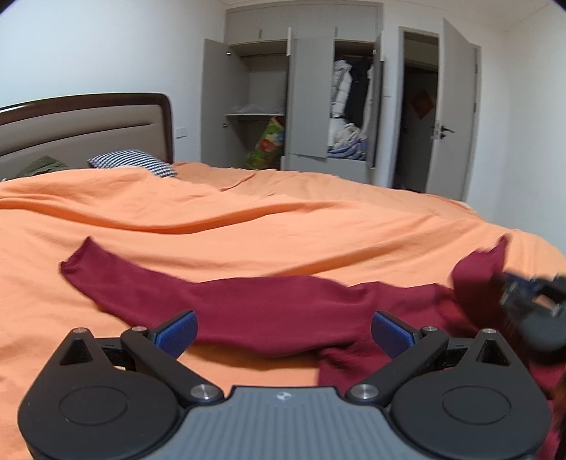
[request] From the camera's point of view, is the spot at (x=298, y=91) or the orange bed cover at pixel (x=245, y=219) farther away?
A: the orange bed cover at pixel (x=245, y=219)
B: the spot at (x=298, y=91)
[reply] B
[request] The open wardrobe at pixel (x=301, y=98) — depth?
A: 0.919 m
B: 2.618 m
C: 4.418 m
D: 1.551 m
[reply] B
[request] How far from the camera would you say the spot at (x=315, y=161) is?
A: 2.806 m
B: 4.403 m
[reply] A
